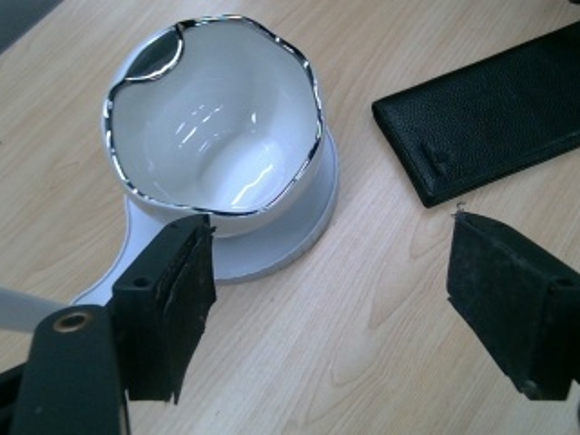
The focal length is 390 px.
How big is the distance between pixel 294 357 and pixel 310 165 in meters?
0.124

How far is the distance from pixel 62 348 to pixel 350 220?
23.9 centimetres

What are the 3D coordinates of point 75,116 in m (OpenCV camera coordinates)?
(-0.201, -0.094, 0.366)

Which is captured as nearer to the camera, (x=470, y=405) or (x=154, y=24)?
(x=470, y=405)

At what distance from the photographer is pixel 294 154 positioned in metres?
0.280

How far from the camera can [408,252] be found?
0.890ft

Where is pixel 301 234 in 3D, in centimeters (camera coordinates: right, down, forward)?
(0.8, 1.2, 27.4)

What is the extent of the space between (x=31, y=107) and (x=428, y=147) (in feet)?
1.208

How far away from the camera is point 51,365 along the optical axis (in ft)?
0.193

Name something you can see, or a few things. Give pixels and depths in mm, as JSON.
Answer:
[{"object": "white bowl", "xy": [214, 127], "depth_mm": 299}]

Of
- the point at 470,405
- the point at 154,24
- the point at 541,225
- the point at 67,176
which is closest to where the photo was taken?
the point at 470,405

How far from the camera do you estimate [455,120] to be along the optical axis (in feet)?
0.940

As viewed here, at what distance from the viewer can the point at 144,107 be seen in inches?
9.44

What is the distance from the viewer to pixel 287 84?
26.9 cm

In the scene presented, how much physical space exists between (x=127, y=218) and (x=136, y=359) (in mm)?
248

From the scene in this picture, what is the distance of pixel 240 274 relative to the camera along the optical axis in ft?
0.884

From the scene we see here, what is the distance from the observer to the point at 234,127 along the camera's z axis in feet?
1.004

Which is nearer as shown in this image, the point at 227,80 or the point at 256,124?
the point at 227,80
